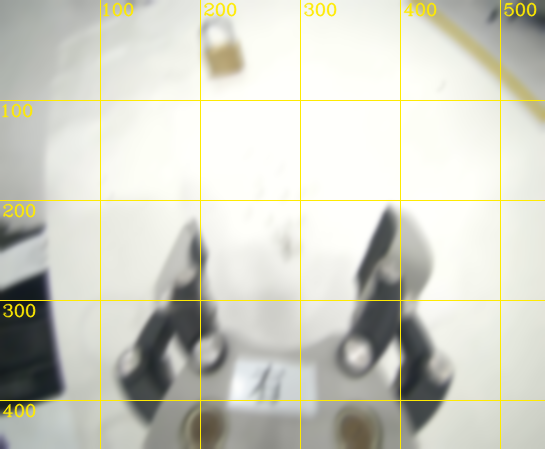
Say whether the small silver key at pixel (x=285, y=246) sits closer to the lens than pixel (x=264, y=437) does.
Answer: No.
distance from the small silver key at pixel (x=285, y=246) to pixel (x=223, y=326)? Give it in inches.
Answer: 3.2
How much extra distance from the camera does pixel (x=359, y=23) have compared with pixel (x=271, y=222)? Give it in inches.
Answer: 3.5
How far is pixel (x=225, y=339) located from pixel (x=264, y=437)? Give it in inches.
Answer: 1.0
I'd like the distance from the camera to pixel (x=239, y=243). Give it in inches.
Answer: 7.1
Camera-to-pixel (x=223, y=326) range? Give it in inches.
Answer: 6.3
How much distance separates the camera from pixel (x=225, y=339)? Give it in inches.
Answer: 2.4
